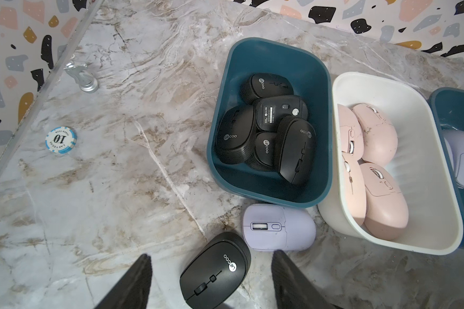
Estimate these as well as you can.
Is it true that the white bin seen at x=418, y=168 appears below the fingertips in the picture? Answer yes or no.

No

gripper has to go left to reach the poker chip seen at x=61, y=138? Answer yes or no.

Yes

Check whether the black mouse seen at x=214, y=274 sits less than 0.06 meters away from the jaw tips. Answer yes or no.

No

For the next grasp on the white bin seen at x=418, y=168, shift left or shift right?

Right

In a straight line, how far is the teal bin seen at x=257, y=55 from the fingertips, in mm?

316 millimeters

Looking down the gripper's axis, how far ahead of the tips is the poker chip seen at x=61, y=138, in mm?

196 millimeters

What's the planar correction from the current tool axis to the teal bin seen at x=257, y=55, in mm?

83 millimeters to the right and 101 millimeters up

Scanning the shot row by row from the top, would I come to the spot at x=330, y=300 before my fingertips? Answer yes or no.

No

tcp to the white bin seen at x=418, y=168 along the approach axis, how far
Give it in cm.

18.1 centimeters

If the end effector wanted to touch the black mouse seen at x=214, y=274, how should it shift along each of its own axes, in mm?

7 millimeters to the right, 124 millimeters down and 73 millimeters forward

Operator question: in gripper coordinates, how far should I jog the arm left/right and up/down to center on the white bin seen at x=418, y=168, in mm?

325 millimeters to the right and 46 millimeters down

